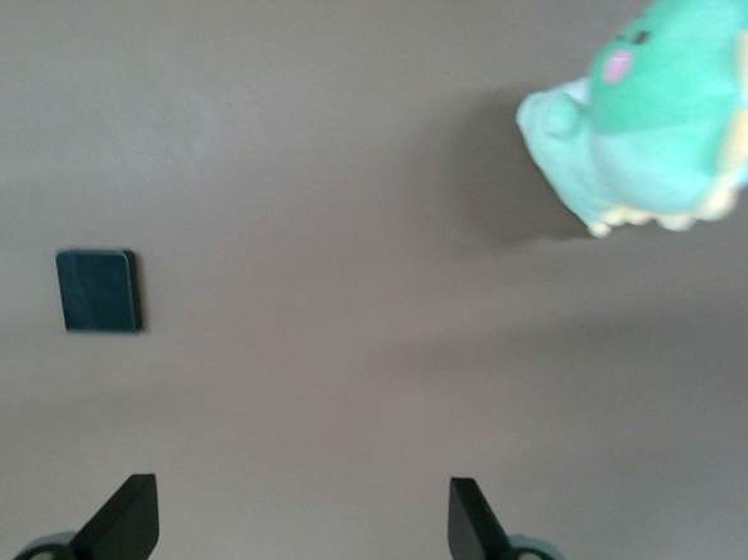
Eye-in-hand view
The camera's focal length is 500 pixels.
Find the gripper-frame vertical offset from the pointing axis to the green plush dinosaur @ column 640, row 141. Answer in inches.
Up: 5.6 in.
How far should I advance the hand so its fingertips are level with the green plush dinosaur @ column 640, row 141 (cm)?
Approx. 13.5 cm.
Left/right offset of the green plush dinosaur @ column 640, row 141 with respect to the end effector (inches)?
Right: 7.3 in.
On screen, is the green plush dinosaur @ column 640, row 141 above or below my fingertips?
Above.
